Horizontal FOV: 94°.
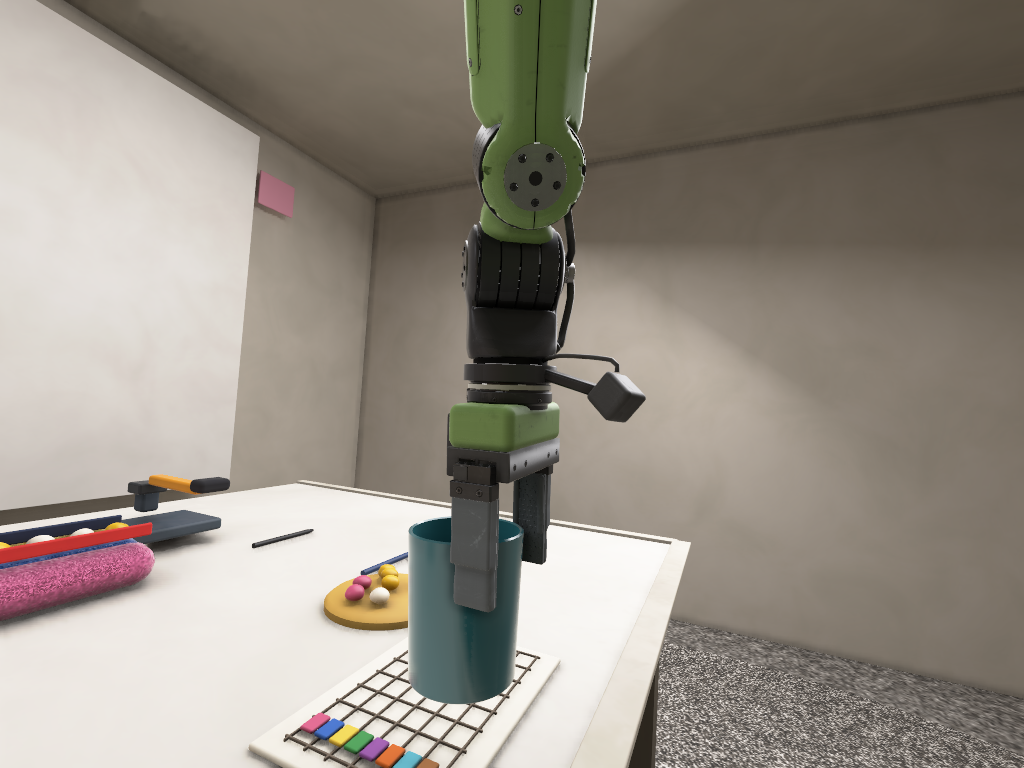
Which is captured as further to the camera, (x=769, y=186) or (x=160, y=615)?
(x=769, y=186)

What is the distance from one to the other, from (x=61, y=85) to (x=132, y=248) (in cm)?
55.6

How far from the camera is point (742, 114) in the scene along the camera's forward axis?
7.433 feet

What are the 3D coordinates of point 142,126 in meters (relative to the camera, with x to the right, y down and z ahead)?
(-1.467, -1.023, 1.876)

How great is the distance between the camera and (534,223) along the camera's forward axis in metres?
0.302

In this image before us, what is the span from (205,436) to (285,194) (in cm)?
141.9

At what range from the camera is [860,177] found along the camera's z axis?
87.51 inches

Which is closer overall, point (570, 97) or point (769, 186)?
point (570, 97)

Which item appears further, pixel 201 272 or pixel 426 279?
pixel 426 279

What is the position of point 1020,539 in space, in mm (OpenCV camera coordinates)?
(2053, 628, 1908)

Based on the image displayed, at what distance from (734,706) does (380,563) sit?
161.7cm

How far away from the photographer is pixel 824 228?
2.268 m

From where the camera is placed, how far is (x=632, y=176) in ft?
8.770

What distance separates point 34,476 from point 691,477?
268.9 centimetres

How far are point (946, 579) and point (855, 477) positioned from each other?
19.97 inches

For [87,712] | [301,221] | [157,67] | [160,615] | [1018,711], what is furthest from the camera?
[301,221]

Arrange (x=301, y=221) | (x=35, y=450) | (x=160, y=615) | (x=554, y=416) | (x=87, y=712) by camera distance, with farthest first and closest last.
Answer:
(x=301, y=221) → (x=35, y=450) → (x=160, y=615) → (x=87, y=712) → (x=554, y=416)

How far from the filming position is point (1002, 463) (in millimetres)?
1946

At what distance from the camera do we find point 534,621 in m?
0.645

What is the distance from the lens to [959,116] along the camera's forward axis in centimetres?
208.7

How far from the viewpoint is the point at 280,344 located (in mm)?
2751

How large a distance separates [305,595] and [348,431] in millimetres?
2712

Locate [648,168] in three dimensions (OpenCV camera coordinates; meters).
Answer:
(0.762, -1.204, 2.639)
